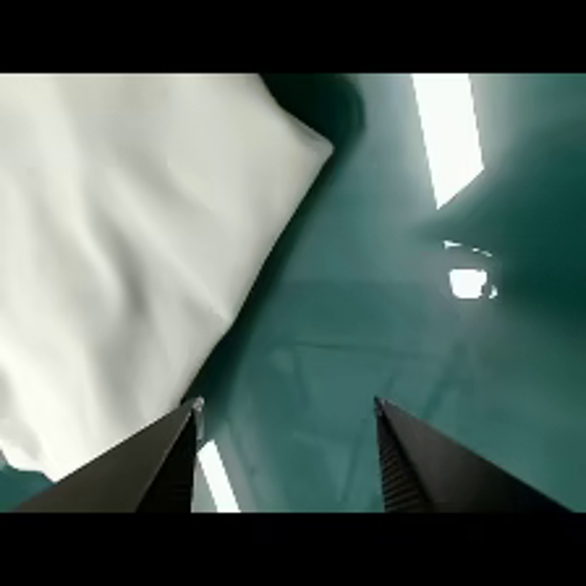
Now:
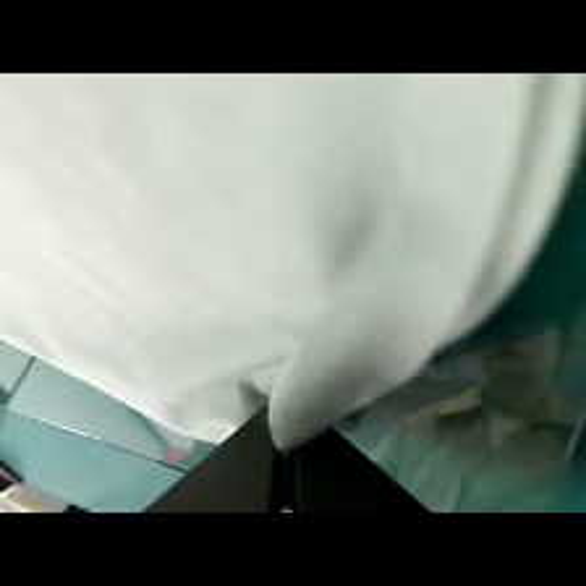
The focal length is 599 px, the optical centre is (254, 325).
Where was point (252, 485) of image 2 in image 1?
on the gripper
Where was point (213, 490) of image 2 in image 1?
on the gripper
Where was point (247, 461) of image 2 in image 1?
on the gripper
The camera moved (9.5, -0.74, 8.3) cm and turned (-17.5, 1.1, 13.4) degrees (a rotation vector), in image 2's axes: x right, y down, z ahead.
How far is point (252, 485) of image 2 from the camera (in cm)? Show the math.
Match in image 1: it moves with the camera, so can't triangulate
Depth ≈ 11.5 cm
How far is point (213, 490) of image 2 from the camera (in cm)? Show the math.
Match in image 1: it moves with the camera, so can't triangulate
Depth ≈ 11.1 cm
